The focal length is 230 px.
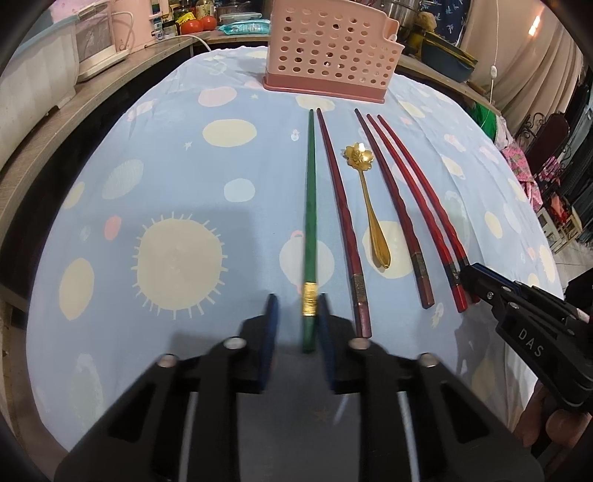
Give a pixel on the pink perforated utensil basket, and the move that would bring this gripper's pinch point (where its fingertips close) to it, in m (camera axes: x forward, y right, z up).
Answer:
(333, 48), offset (0.075, 0.046, 0.273)

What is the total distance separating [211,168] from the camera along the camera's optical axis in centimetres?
16.9

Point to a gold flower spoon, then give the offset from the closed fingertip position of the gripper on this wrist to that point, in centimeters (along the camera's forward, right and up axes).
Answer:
[378,243], offset (2.1, 5.7, 3.3)

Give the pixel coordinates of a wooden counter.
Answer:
(74, 111)

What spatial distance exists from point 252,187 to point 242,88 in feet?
0.61

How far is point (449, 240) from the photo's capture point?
6.45 inches

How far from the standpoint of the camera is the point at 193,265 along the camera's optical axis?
0.423 ft

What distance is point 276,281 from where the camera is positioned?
13.2cm

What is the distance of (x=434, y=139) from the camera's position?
249 mm

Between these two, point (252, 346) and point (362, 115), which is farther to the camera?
point (362, 115)

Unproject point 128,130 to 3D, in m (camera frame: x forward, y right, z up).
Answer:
(0.190, -0.200, 0.130)

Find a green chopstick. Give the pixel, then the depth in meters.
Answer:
(309, 207), 0.161 meters

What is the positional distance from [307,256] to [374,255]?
0.05 metres

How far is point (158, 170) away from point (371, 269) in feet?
0.61

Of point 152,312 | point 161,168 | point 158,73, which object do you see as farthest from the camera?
point 158,73

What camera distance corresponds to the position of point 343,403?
0.329 feet

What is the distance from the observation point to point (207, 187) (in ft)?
0.52

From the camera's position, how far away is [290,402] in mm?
99

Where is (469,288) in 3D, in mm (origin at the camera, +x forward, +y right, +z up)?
(136, 133, -37)

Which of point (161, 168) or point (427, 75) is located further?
point (427, 75)
